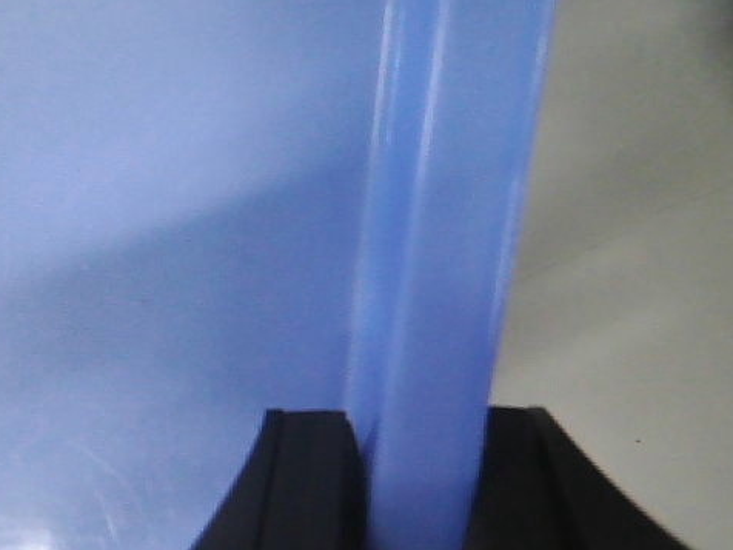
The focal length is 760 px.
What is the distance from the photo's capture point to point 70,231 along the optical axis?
164mm

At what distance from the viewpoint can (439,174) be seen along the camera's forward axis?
0.311 feet

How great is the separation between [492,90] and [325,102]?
0.073 metres

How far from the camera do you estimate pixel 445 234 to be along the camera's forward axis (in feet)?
0.314

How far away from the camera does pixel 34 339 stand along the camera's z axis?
0.162 m

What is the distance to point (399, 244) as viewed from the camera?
10.8 centimetres

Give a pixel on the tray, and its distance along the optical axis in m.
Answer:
[139, 219], 0.165 m

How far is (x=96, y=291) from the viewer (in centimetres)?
15.9

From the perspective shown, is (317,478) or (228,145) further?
(228,145)

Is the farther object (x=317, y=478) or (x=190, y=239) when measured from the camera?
(x=190, y=239)

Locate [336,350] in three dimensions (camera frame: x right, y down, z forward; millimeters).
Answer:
(-6, 16, 165)

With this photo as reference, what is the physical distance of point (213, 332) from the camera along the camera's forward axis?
161 mm

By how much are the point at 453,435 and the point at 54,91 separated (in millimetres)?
120

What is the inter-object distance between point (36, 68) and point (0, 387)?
6.7 centimetres

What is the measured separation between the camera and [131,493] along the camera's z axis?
0.160m

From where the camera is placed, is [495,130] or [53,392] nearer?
[495,130]

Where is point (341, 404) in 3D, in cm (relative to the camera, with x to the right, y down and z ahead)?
(-0.6, 2.8, 16.8)

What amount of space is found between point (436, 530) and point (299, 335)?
0.256ft
